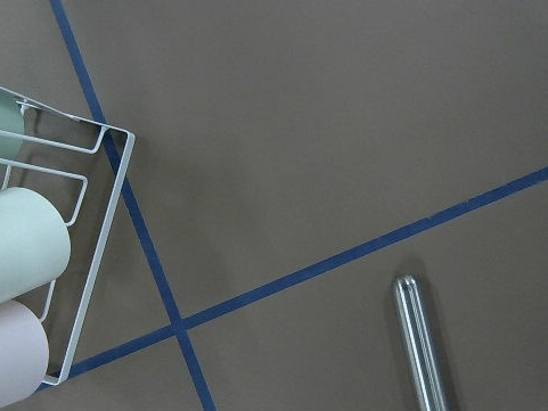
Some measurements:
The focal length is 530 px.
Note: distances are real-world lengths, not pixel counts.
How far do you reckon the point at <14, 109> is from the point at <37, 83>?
about 4.8 inches
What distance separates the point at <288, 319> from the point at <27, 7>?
about 14.8 inches
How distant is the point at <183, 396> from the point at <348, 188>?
about 9.0 inches
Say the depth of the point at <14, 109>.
about 15.0 inches
